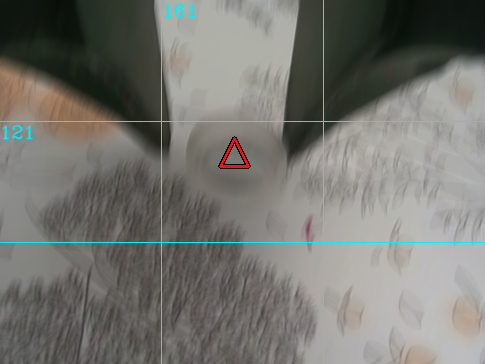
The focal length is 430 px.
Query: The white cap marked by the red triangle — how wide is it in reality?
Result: 3.5 centimetres
